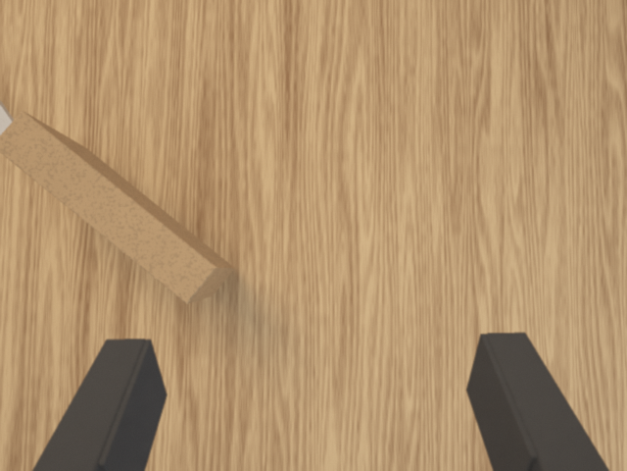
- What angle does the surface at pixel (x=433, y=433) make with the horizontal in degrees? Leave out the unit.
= 0
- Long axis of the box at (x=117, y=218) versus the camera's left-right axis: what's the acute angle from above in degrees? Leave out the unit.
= 39
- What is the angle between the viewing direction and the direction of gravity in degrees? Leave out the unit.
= 5
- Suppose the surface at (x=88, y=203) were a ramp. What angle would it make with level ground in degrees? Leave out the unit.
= 0
